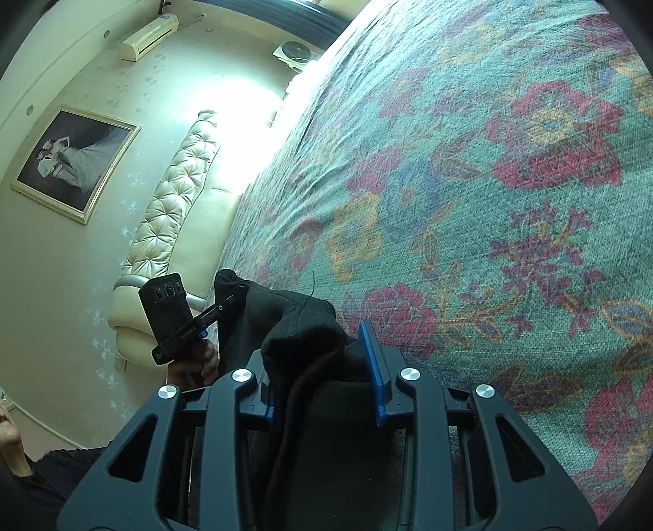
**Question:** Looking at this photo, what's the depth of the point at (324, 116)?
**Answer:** ~41.9cm.

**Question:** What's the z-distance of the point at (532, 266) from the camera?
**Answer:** ~6.8cm.

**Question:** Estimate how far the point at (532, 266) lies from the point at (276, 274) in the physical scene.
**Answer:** ~28.9cm.

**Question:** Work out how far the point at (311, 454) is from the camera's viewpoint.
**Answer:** ~8.3cm.

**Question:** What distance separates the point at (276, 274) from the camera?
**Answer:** ~32.1cm.

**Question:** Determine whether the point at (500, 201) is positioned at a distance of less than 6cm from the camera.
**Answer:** No.

